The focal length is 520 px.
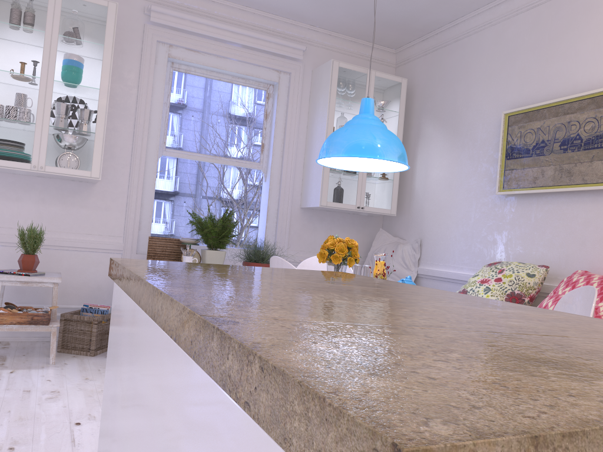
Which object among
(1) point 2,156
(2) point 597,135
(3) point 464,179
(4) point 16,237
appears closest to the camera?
(2) point 597,135

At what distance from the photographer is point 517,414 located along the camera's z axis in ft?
0.90

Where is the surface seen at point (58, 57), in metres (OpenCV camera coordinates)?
(-1.70, -1.18, 3.65)

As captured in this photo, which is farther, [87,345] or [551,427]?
[87,345]

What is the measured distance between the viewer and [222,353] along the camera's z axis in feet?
1.41

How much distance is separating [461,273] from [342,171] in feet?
4.43

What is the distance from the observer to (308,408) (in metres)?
0.29

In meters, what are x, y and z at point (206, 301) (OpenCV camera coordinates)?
(-0.11, 0.09, 0.61)

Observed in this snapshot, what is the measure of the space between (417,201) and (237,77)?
2012 mm

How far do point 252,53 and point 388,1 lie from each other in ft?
4.14

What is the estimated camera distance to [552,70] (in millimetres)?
3643

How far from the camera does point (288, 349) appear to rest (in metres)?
0.39

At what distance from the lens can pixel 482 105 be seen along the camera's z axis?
4.21 m

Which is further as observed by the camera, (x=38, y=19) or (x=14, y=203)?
(x=14, y=203)

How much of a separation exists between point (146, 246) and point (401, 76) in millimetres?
2992

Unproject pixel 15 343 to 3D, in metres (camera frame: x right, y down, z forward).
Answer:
(-2.07, 0.85, 3.79)

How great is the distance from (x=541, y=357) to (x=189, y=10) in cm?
459

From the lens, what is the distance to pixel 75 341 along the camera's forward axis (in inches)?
143

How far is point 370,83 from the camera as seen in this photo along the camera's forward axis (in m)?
4.77

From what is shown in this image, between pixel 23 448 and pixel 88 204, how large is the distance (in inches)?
92.8

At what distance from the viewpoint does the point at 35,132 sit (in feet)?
11.8

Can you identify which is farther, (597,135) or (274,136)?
(274,136)

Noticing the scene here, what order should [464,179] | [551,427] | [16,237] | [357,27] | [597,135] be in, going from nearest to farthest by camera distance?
[551,427] → [597,135] → [16,237] → [464,179] → [357,27]
